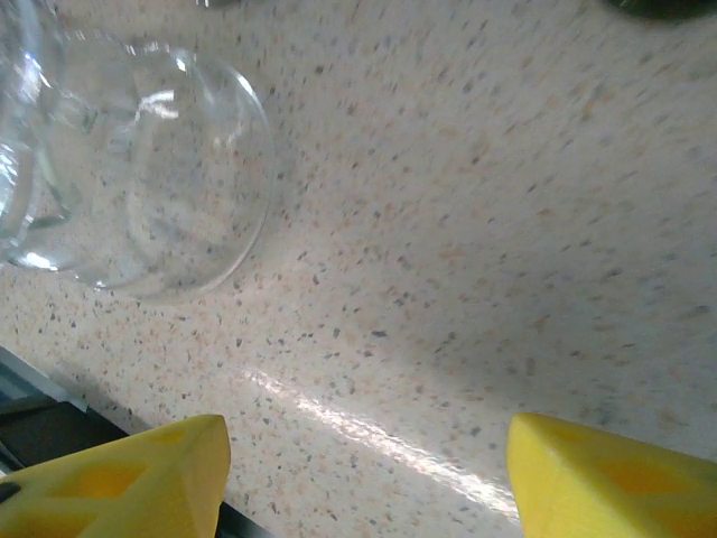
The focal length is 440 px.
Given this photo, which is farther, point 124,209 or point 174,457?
point 124,209

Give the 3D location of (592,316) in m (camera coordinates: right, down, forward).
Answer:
(0.075, 0.014, 0.141)

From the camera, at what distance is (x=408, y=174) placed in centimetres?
16.5

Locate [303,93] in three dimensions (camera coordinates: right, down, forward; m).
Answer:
(-0.024, -0.075, 0.184)

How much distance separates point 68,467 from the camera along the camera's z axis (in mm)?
68

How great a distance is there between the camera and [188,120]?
0.674 feet

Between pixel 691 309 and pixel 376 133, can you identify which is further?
pixel 376 133

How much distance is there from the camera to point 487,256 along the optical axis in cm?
15.4

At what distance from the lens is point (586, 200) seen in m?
0.14

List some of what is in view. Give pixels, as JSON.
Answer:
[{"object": "clear vessel", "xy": [146, 168]}]

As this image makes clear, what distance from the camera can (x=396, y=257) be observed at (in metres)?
0.17

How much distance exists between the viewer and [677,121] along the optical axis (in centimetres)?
13.4

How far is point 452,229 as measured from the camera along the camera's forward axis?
0.521ft

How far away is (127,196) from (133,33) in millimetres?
84

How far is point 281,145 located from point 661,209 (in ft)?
0.46

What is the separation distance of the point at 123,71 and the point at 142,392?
0.16 meters

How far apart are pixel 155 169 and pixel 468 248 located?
0.508 feet

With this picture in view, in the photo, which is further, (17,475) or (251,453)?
(251,453)
